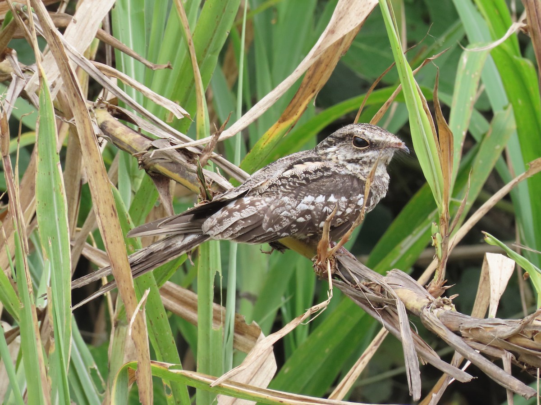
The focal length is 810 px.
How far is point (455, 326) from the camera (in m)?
0.393
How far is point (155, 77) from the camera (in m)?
0.526
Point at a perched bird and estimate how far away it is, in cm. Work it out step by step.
Location: (280, 199)
Endpoints: (72, 285), (407, 150)
Size in the image = √((407 − 72)² + (285 − 150)²) = 361 px
True size ≈ 25.0 cm
Distance from the camera = focal length × true size / size in the image = 810 × 25.0 / 361 = 56.1 cm
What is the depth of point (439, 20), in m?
0.795
